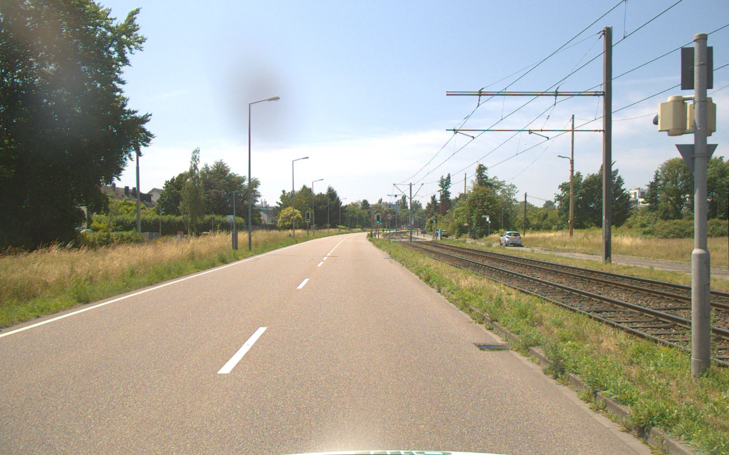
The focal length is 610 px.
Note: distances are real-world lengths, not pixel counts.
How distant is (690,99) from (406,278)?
13592mm

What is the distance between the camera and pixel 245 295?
1395cm

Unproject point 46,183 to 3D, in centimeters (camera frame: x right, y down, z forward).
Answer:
(-1632, -192, 3092)

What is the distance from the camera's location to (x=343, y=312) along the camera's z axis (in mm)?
11313

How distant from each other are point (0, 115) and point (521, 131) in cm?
2769

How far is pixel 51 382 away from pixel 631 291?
638 inches

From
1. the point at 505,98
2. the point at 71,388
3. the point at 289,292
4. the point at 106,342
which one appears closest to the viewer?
the point at 71,388

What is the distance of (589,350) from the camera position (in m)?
6.99

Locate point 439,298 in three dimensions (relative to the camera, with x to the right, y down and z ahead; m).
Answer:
(1.57, 1.61, 13.94)

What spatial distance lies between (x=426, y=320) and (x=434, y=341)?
2.00 meters

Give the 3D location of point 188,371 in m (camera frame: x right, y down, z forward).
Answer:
(-1.95, 1.51, 6.56)

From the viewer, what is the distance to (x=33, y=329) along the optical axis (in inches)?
370

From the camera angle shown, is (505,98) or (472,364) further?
(505,98)

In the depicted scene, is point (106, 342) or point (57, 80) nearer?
point (106, 342)

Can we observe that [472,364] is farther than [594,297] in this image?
No

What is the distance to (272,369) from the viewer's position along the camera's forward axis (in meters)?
6.70

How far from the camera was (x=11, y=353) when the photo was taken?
755 cm

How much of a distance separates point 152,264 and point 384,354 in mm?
14911

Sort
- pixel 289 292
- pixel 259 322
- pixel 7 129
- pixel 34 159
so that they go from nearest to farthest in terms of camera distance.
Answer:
pixel 259 322
pixel 289 292
pixel 7 129
pixel 34 159

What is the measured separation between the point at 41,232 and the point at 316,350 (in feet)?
115

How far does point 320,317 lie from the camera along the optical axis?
1057cm

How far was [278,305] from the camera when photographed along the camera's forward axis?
39.8ft

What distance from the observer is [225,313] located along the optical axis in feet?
35.9
